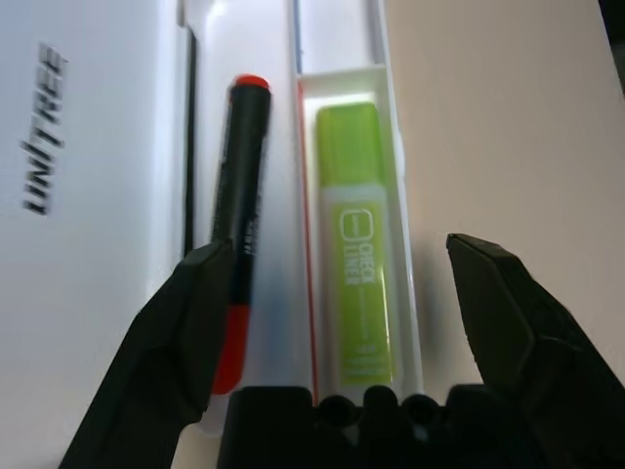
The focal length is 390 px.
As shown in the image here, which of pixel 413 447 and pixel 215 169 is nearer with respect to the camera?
pixel 413 447

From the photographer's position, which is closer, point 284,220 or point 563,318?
point 563,318

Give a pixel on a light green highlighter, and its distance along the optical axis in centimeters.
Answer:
[356, 245], 13.3 centimeters

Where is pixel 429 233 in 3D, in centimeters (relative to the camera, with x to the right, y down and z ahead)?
(4.7, -0.1, 15.5)

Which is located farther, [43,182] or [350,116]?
[350,116]

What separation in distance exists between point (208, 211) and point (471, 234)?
106 millimetres

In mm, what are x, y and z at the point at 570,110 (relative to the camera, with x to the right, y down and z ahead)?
(108, -52, 162)

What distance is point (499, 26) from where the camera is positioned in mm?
174

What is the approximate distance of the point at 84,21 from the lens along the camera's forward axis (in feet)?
0.407

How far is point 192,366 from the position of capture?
0.278 feet

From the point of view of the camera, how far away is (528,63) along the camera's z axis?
0.169m

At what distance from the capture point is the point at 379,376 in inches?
4.79

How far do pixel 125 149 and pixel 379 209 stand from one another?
94 millimetres

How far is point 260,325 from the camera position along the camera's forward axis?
0.145 meters

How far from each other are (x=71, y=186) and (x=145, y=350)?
6.7 centimetres

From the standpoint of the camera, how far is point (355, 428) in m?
0.061

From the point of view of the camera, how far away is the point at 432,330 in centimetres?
14.6

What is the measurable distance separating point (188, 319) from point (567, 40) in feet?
0.635
